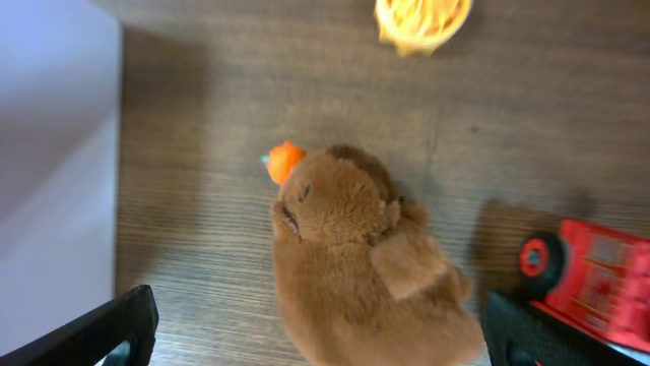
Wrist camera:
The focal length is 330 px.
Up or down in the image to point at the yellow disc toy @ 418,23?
up
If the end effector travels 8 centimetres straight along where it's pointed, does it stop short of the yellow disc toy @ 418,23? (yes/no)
Yes
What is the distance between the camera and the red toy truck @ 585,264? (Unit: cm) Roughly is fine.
16
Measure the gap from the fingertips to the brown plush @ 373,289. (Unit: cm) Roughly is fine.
5
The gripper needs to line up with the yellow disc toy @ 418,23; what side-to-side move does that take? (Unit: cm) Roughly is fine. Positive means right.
5
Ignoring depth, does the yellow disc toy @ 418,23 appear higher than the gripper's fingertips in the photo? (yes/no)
Yes
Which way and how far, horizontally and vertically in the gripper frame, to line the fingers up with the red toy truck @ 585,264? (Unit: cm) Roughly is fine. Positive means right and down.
(13, 3)
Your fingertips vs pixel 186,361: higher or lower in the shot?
Higher
